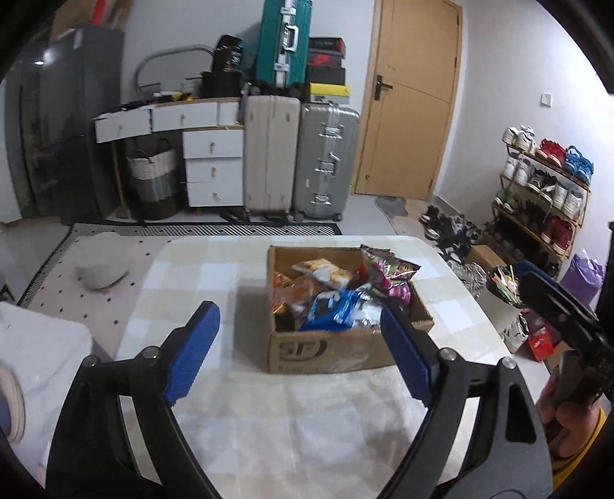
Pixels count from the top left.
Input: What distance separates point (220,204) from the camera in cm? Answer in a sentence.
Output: I'd estimate 177.6 cm.
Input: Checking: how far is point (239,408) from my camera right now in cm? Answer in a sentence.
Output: I'd estimate 28.2 cm.
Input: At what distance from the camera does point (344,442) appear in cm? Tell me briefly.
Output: About 24.8 cm from the camera.
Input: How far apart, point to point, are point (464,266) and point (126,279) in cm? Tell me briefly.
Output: About 228.4 cm, straight-line.
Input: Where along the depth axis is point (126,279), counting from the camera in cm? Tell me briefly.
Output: Close to 114.8 cm.
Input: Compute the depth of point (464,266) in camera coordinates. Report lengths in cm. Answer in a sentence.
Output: It's about 143.7 cm away.
